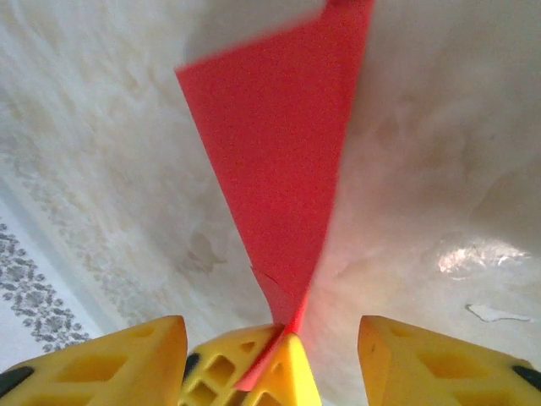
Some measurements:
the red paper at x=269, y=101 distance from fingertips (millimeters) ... 76
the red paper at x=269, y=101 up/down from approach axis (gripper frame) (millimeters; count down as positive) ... -55
